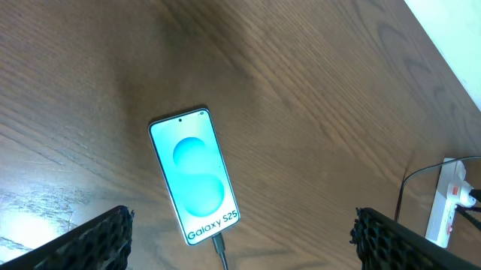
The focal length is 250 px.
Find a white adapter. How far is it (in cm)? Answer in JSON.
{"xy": [453, 188], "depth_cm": 53.8}
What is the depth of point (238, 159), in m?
0.31
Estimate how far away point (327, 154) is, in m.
0.39
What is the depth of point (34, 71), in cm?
21.0
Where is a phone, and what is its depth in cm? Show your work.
Pixel: (183, 133)
Edges: (176, 114), (215, 233)
Apparent size = sqrt((215 - 176)**2 + (233 - 114)**2) = 125 px
Physical size ~ 14.5 cm
Depth = focal length * physical size / apparent size = 250 * 14.5 / 125 = 29.0 cm
